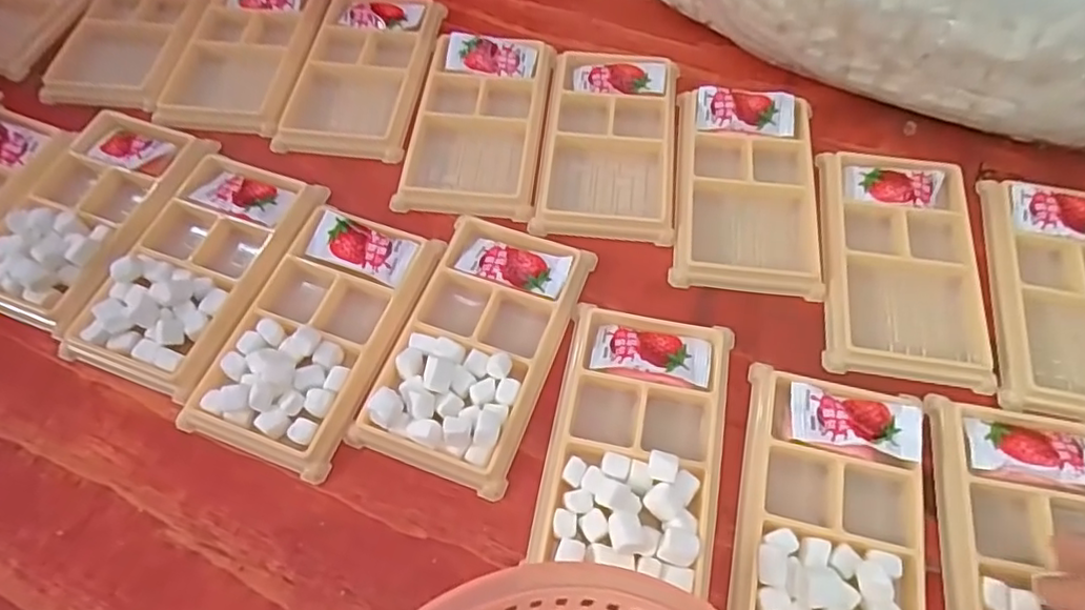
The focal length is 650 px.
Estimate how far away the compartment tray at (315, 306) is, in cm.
32.5
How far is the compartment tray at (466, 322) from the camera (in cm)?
32.1
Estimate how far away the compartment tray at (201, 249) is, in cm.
34.3
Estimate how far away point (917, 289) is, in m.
0.338
